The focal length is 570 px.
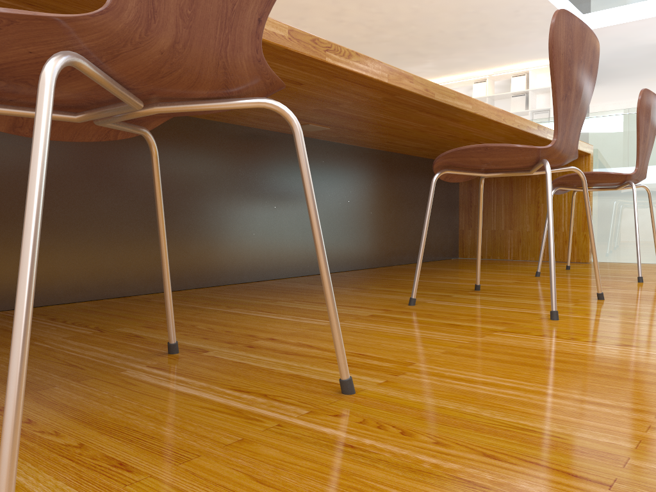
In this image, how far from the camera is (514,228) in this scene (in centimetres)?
316

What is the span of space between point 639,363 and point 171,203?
4.48ft

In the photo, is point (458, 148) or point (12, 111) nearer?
point (12, 111)

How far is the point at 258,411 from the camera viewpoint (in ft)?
2.13

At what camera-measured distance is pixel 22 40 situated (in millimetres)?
486

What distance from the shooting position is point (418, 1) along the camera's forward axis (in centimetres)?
693

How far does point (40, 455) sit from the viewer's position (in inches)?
20.9

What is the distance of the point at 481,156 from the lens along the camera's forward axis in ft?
4.53

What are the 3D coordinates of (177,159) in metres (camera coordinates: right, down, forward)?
(-0.48, -0.27, 1.79)

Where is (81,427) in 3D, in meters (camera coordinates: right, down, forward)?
(-0.26, 0.19, 0.60)

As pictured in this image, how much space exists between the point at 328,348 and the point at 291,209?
129 centimetres

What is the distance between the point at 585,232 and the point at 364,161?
49.2 inches

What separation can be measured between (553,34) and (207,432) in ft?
3.66

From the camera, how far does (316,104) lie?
1645mm

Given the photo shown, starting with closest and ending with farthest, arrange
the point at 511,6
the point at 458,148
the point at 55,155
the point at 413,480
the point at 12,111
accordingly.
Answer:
the point at 413,480 < the point at 12,111 < the point at 458,148 < the point at 55,155 < the point at 511,6

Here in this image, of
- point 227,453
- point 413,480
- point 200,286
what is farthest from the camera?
point 200,286

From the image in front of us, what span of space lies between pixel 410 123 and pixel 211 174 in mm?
706

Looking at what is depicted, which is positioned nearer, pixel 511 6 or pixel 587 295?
pixel 587 295

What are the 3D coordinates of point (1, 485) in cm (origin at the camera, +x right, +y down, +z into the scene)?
(-23, 17, 40)

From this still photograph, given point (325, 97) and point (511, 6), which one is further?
point (511, 6)

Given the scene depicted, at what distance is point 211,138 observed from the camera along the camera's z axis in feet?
6.23

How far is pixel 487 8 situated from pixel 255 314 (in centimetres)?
681

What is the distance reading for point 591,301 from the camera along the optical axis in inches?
60.4
